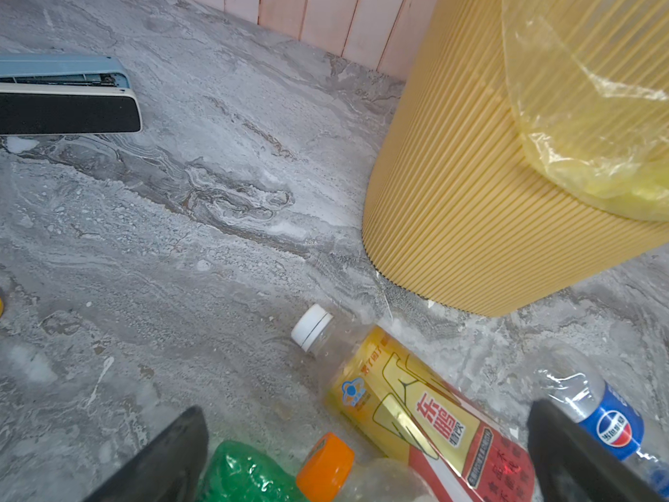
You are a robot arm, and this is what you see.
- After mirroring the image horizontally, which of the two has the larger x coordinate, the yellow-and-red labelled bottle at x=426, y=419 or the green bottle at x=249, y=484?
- the green bottle
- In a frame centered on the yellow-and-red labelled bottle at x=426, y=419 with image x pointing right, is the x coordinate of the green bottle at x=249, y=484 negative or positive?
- negative
